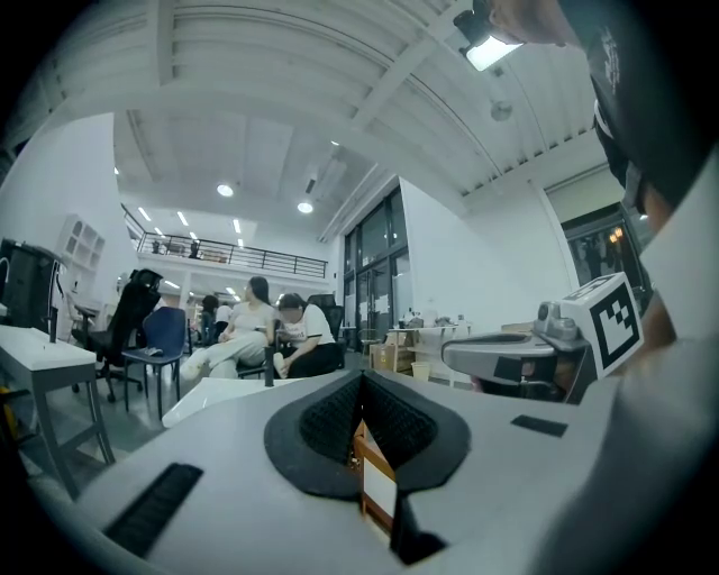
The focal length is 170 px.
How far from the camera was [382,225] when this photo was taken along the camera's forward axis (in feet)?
15.12

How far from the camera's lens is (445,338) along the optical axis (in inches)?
80.72

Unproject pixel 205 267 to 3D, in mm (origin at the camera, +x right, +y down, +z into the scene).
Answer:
(-4989, -508, 4337)

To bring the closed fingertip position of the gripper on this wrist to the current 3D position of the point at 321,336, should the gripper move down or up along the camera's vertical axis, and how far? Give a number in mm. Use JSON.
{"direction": "down", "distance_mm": 378}

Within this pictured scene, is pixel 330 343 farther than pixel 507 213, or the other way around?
pixel 507 213

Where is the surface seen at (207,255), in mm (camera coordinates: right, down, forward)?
(-5000, -924, 4418)

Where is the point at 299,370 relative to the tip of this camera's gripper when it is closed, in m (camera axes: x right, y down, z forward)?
(-0.450, 0.585, 1.018)

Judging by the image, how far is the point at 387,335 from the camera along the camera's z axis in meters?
3.14

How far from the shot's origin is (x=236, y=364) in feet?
2.77

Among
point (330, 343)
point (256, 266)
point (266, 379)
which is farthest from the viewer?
point (256, 266)

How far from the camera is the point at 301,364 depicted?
1146 millimetres

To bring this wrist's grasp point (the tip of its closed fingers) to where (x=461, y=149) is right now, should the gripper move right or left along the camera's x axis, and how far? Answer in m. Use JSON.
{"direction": "right", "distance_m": 1.207}

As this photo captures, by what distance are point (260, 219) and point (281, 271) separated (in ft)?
6.34

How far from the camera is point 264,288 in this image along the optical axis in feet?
4.54

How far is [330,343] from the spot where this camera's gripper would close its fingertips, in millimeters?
1350

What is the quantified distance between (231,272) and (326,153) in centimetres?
461.0

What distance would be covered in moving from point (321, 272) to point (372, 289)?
257.6 cm

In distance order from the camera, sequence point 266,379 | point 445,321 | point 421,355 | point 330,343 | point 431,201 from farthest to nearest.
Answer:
point 431,201, point 421,355, point 445,321, point 330,343, point 266,379

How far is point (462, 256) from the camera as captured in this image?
236.1 centimetres

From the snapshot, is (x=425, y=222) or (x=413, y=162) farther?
(x=425, y=222)

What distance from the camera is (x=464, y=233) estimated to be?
234.9cm

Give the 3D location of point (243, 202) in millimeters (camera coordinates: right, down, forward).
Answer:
(-3781, -2637, 4565)

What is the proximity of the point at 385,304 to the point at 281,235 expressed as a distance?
466.6 centimetres

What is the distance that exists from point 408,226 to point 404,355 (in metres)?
2.58

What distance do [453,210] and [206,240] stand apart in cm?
682.0

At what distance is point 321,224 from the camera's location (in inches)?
249.68

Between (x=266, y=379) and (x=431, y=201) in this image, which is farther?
(x=431, y=201)
